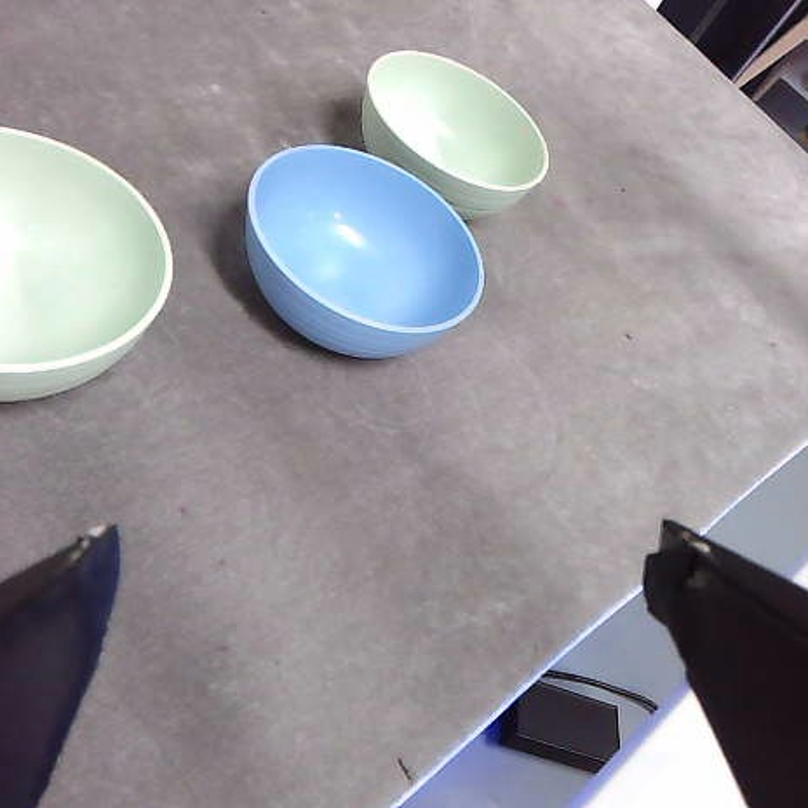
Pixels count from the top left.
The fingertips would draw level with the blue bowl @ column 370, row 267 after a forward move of 37 cm.
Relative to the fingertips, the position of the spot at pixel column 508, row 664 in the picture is lower.
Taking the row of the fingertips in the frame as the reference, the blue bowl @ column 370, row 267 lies above it.
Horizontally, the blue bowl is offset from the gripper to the left.
